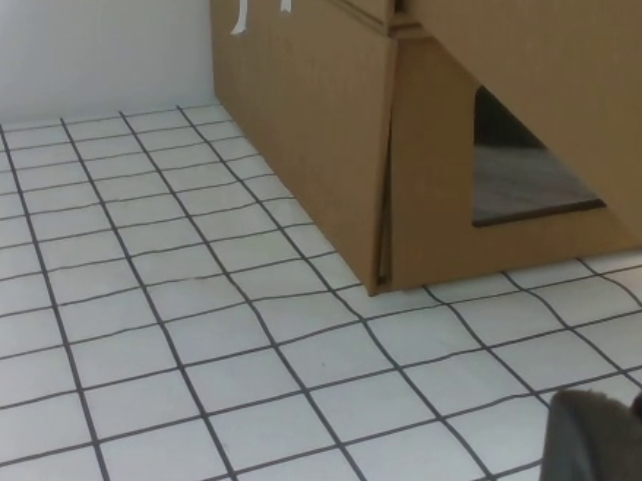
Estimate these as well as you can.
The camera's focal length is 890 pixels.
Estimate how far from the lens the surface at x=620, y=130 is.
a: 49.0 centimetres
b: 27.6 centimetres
b
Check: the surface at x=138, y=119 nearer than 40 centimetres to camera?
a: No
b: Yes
a
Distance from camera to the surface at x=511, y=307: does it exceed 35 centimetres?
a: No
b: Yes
b
